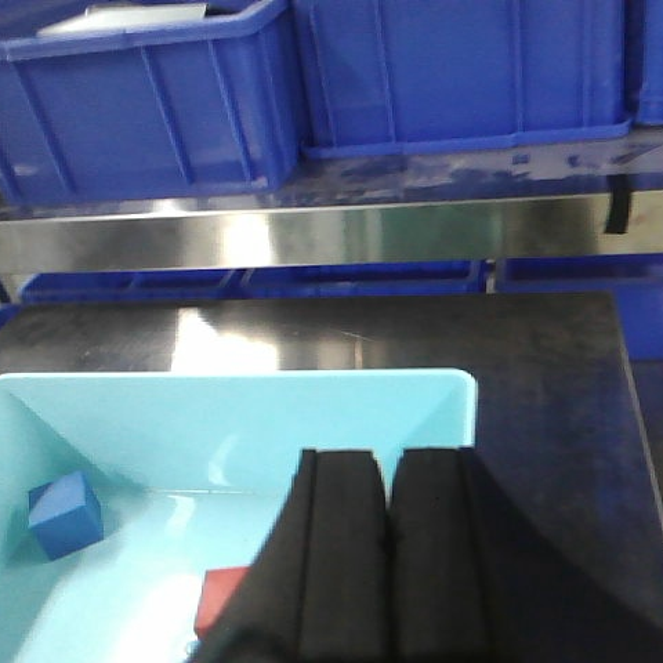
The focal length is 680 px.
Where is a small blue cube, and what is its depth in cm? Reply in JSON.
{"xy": [64, 504], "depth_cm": 43.5}
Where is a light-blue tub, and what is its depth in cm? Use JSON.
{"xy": [187, 459], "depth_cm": 46.3}
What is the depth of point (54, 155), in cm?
69.3
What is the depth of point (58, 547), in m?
0.439
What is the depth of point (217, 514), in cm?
45.9
